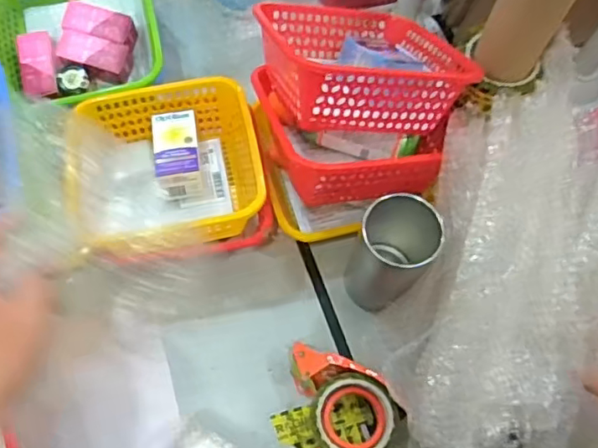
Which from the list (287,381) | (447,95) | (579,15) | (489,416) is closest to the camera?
(489,416)

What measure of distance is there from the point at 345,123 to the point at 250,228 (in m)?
0.192

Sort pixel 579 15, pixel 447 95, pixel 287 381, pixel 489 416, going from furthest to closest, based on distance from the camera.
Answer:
pixel 579 15 → pixel 287 381 → pixel 447 95 → pixel 489 416

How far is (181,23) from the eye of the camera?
0.958 m

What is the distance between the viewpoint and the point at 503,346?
0.590 m

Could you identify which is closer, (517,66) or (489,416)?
(489,416)

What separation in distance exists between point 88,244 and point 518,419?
52.5cm

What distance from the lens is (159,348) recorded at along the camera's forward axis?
0.718 metres

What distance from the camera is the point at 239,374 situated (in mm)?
736

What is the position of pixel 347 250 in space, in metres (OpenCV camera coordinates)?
(0.063, 0.036, 0.782)

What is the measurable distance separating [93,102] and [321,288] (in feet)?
1.255

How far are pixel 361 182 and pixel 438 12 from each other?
463 millimetres

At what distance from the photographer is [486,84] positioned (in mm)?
701

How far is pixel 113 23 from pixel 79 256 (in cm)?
33.1

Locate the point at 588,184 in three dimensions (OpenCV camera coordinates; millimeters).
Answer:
(297, -40, 634)

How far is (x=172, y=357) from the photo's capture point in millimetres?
720

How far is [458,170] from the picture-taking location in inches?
24.94

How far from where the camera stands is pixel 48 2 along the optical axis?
0.853 metres

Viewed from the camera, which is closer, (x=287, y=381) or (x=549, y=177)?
(x=549, y=177)

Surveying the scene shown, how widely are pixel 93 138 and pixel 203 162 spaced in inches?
5.69

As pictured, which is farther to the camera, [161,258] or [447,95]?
[161,258]

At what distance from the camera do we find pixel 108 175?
28.85 inches

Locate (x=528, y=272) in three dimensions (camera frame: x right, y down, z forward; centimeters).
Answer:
(22.0, 4.8, 58.5)
